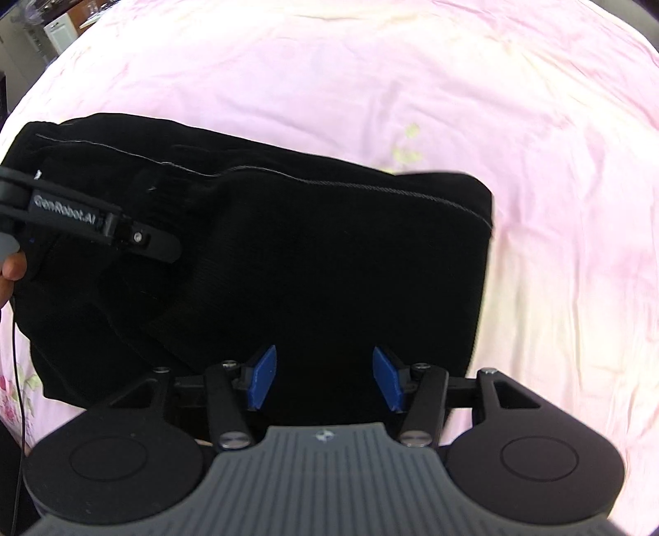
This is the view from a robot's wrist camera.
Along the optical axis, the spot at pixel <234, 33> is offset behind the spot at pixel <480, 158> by 10.7 centimeters.
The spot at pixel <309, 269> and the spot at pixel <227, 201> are 7.3 centimeters apart.
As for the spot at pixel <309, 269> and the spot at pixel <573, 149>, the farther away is the spot at pixel <573, 149>.
